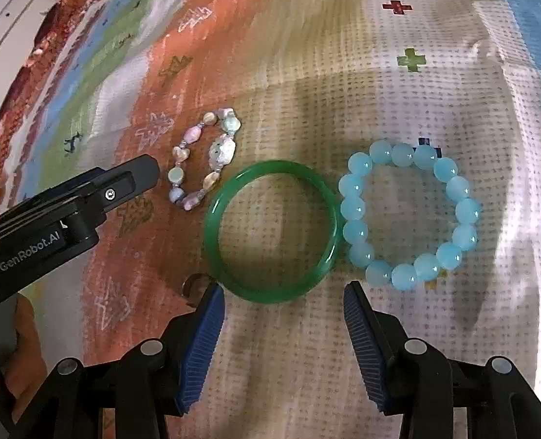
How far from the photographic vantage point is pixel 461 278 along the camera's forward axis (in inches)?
4.26

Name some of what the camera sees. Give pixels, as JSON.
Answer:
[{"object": "small metal ring", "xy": [193, 283]}, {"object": "pastel mixed-bead bracelet", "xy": [205, 163]}, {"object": "green bangle", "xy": [273, 228]}, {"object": "light blue bead bracelet", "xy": [409, 214]}]

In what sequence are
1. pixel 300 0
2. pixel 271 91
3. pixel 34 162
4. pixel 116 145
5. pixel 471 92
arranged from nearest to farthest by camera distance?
1. pixel 471 92
2. pixel 271 91
3. pixel 300 0
4. pixel 116 145
5. pixel 34 162

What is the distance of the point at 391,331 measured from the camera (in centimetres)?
8.2

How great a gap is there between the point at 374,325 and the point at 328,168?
87 mm

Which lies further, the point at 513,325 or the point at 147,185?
the point at 147,185

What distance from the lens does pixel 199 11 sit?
25.3 centimetres

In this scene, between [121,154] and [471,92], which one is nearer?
[471,92]

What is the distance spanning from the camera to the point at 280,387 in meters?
0.126

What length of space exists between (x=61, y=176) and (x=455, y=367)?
36.2 cm

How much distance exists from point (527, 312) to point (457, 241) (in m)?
0.048

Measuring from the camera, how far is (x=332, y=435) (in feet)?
0.360

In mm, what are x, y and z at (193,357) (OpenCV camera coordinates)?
(-22, 39, 77)

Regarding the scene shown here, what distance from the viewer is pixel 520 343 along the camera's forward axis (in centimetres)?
8.7

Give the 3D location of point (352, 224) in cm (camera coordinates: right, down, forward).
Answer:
(3.7, 0.2, 13.3)

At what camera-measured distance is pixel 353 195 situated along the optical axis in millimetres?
136

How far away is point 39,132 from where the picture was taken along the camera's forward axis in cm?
36.3

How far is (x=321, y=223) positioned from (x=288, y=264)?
0.084 ft
